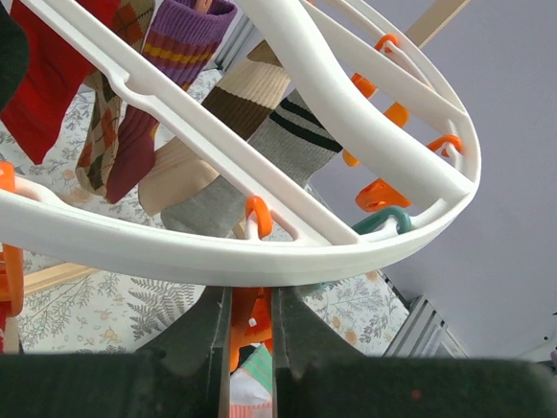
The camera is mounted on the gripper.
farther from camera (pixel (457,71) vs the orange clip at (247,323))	pixel (457,71)
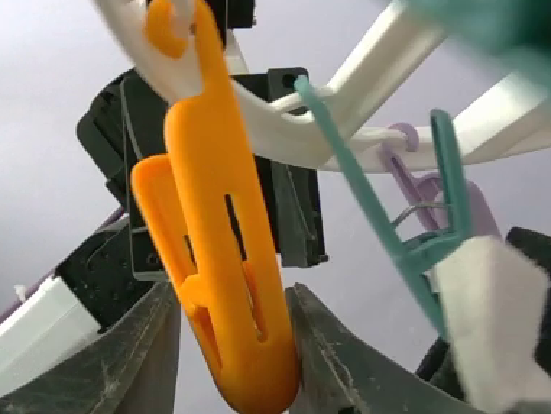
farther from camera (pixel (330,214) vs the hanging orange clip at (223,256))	pixel (330,214)
